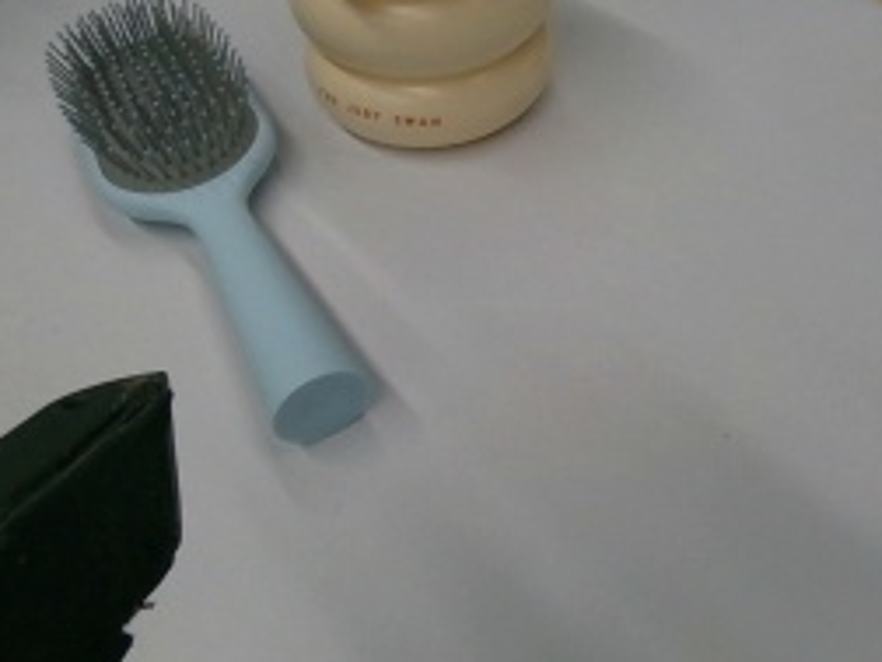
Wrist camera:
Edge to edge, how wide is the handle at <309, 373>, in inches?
1in.
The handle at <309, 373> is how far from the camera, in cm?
21cm.
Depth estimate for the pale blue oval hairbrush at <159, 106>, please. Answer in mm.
288mm.
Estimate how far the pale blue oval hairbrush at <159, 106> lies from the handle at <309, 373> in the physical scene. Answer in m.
0.14m.
